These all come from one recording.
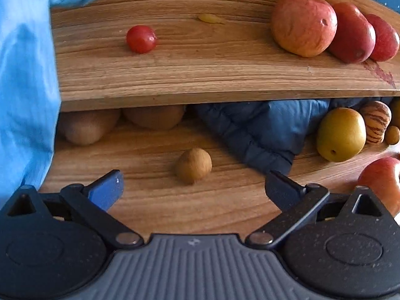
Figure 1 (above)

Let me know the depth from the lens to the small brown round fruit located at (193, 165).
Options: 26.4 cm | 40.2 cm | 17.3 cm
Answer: 17.3 cm
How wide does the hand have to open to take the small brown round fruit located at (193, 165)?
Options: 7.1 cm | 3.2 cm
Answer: 3.2 cm
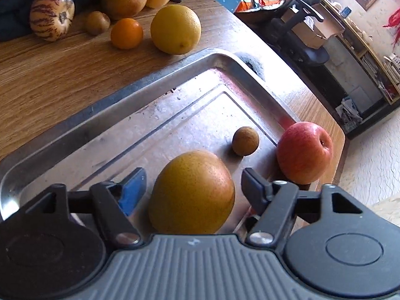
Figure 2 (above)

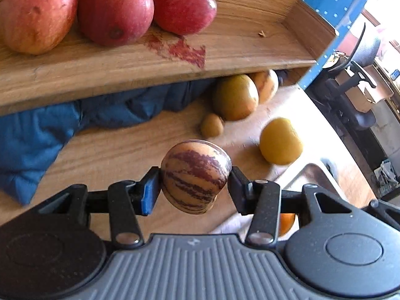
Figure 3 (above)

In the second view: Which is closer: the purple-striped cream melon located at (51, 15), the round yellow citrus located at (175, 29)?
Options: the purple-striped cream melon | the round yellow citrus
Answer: the purple-striped cream melon
